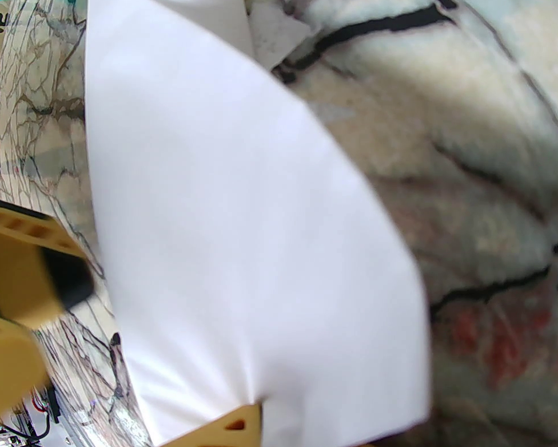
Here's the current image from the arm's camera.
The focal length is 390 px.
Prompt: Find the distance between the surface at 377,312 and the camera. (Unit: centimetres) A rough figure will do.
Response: Close to 6 centimetres.

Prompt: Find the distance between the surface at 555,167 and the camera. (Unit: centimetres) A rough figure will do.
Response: Close to 5 centimetres.

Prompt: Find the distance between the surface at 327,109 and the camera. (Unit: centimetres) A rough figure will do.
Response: Close to 8 centimetres.

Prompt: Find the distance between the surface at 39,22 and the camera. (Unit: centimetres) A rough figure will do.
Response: Close to 24 centimetres.

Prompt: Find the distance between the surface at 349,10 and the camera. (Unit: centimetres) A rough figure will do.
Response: Close to 7 centimetres.

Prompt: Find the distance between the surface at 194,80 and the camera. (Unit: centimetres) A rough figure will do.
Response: Close to 8 centimetres.

